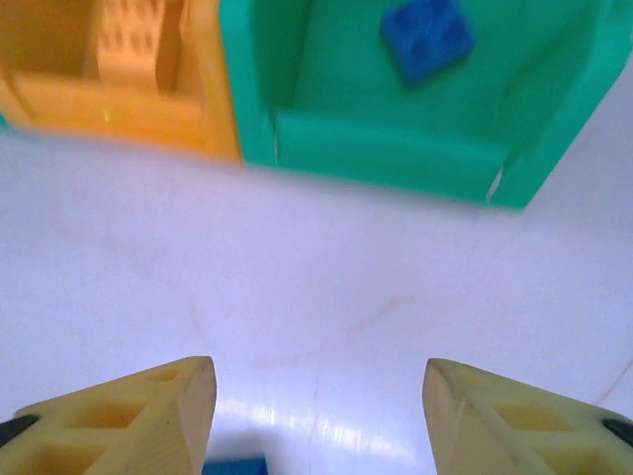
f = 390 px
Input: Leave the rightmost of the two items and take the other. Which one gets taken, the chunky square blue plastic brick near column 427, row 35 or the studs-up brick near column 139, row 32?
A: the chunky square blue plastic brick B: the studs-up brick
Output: B: the studs-up brick
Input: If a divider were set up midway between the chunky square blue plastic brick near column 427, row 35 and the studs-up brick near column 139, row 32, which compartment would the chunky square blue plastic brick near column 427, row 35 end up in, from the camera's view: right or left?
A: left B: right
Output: B: right
